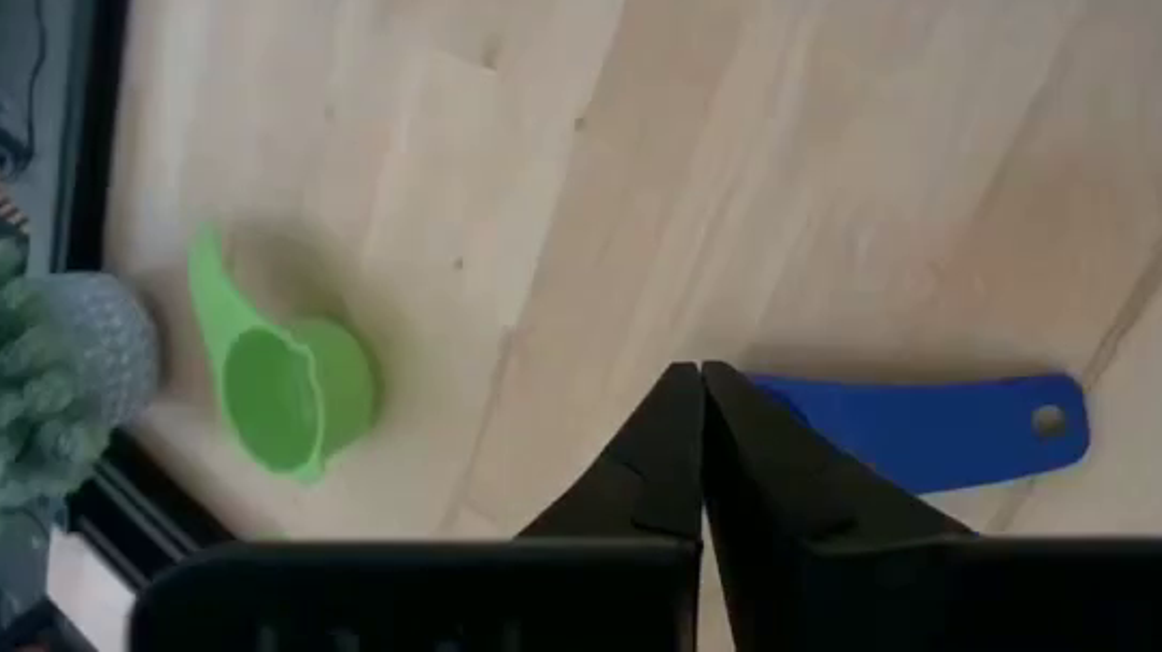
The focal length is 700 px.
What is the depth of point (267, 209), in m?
0.354
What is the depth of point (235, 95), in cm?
35.4
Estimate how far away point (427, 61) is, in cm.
29.6
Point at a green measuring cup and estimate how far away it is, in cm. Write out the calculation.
Pixel: (293, 371)
Edge pixels: (196, 316), (356, 436)
Span in pixels = √((356 - 196)² + (436 - 316)²) = 200 px
Physical span ≈ 9.7 cm
Depth = focal length · physical span / span in pixels = 700 · 9.7 / 200 = 33.9 cm
